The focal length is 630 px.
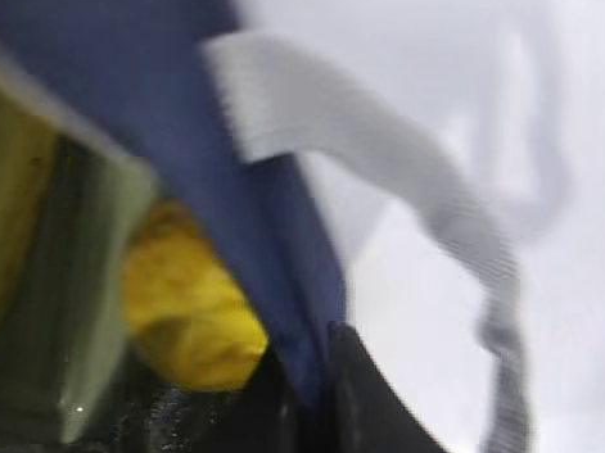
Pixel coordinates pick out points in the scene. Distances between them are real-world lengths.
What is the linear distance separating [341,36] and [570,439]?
193mm

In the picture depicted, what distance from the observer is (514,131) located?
0.839ft

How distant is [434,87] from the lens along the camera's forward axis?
26.5 cm

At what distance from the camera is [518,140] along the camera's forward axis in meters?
0.255

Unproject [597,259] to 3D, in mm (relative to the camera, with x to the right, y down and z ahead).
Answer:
(117, 13, 247)

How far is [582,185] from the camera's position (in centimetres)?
24.8

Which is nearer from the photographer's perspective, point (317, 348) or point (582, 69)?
point (317, 348)

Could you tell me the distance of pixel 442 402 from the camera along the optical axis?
0.260 meters

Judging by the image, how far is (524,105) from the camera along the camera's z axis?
0.255 meters

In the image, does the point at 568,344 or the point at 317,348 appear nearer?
the point at 317,348

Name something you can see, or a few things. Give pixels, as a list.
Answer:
- pear (188, 304)
- lunch box (98, 285)

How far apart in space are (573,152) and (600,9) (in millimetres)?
57

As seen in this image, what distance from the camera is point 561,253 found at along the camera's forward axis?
251mm

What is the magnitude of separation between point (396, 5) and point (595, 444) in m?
0.198

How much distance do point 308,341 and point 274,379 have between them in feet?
0.049

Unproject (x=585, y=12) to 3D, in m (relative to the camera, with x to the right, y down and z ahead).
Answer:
(0.112, -0.085, 0.250)

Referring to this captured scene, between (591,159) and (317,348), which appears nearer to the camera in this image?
(317,348)

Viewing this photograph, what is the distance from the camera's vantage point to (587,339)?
0.249 meters
